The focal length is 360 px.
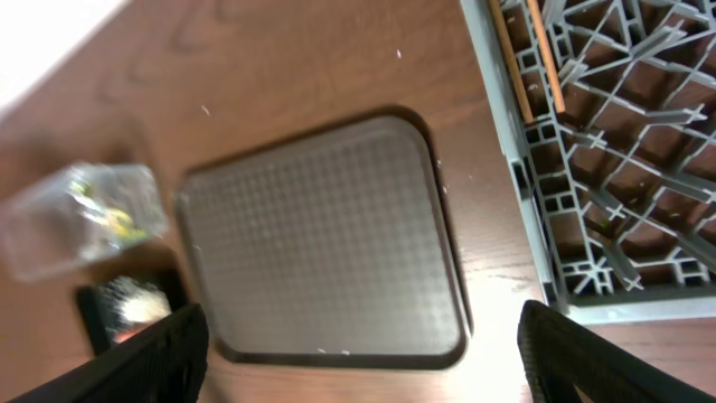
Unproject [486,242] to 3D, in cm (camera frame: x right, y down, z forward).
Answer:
(13.9, 4.5, 38.4)

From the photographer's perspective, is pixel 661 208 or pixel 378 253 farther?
pixel 378 253

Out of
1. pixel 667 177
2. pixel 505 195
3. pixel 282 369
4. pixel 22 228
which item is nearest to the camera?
pixel 667 177

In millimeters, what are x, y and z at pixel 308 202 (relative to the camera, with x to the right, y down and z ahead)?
(-60, 3, 468)

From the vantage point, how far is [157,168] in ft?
1.92

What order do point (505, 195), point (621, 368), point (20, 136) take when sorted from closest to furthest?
point (621, 368) < point (505, 195) < point (20, 136)

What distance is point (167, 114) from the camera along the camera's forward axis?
21.86 inches

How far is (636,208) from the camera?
31.3cm

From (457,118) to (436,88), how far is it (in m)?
0.04

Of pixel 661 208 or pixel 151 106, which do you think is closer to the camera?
pixel 661 208

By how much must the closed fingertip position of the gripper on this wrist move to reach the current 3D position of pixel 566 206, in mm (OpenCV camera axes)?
(194, -29, 234)

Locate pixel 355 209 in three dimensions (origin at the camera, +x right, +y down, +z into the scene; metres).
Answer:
(0.001, 0.012, 0.441)

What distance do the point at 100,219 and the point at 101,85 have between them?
23.4cm

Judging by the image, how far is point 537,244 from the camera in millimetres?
329

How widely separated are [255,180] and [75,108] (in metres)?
0.42

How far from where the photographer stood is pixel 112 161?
63.2cm

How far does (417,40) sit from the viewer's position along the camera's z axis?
37.9 cm

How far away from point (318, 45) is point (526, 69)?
0.763 feet

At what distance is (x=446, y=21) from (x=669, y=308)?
1.075ft

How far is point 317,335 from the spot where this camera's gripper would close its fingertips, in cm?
43.5

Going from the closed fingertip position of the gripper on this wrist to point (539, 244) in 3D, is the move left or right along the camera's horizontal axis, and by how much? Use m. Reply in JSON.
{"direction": "right", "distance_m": 0.169}

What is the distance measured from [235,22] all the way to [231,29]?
11 mm

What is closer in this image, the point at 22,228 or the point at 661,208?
the point at 661,208

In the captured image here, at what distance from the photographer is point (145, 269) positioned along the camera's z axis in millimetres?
637

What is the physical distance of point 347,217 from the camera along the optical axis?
448 millimetres

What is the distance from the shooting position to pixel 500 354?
398 mm

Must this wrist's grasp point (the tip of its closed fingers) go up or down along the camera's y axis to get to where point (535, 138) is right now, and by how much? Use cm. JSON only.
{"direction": "up", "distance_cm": 9.2}
